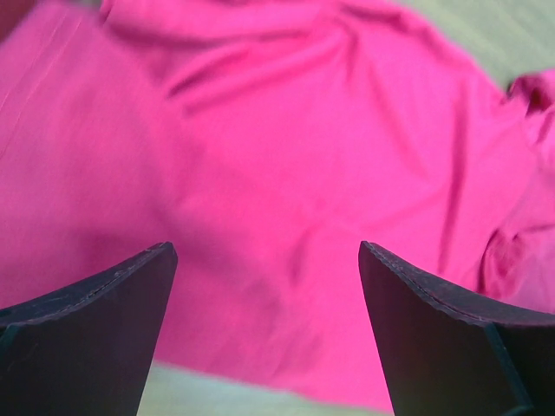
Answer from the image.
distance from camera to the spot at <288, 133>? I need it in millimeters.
Around 221 millimeters
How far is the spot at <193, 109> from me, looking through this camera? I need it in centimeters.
Around 19.2 centimeters
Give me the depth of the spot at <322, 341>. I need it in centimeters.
Around 23.3 centimeters
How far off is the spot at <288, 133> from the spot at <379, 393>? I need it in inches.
Around 8.0 inches
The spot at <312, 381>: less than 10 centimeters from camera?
No
